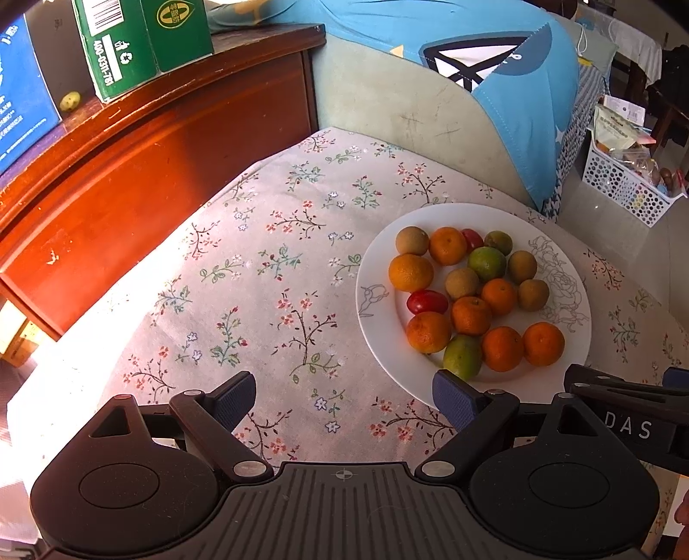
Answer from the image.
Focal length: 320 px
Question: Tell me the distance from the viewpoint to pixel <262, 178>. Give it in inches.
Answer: 14.0

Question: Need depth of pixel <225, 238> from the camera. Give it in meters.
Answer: 0.313

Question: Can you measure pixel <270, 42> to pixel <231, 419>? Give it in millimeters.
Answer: 361

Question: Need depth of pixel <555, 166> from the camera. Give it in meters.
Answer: 0.262

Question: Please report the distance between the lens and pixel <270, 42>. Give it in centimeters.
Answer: 26.3

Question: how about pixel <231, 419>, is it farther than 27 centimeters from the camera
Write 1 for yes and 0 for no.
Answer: 0

